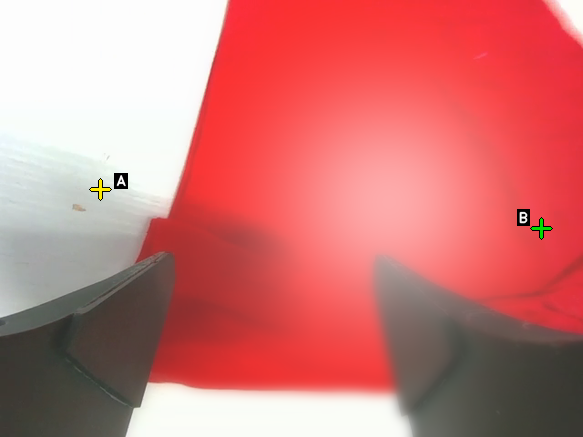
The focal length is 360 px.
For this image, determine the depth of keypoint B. Around 13.3 inches.
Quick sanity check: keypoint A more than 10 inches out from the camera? No.
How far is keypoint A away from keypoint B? Around 14.7 inches.
